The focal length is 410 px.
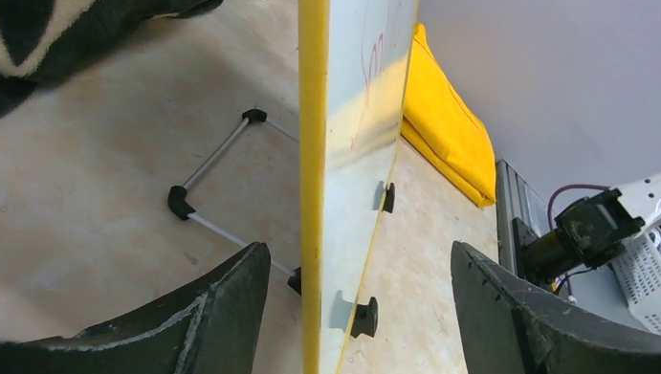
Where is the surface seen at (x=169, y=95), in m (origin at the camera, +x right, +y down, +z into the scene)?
(-0.130, -0.075, 0.347)

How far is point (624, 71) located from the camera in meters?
0.70

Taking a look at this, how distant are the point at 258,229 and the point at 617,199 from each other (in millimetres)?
475

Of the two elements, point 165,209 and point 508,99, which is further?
point 508,99

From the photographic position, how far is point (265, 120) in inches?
15.97

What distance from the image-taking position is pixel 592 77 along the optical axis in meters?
0.72

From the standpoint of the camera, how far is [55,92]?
0.921 feet

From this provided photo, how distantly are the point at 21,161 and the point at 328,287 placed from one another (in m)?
0.20

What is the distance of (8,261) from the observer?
207 millimetres

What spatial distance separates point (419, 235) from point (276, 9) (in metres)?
0.37

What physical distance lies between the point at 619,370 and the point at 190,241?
261 millimetres

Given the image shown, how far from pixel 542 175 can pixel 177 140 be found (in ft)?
2.53

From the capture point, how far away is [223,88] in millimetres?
399

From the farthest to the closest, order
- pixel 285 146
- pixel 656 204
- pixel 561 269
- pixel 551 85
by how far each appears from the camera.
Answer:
pixel 551 85 → pixel 561 269 → pixel 656 204 → pixel 285 146

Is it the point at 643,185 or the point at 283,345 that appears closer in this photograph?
the point at 283,345

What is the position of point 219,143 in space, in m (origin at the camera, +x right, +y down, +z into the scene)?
(-0.091, -0.035, 0.349)

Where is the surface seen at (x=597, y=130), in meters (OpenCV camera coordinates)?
(0.518, -0.110, 0.766)

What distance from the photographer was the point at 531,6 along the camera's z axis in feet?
2.30

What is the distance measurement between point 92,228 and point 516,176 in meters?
0.81

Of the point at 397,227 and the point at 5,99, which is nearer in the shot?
the point at 5,99

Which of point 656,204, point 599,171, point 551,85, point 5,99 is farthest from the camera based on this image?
point 599,171

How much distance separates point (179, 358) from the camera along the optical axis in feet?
0.25

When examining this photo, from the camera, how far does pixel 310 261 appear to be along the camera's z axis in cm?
13.2
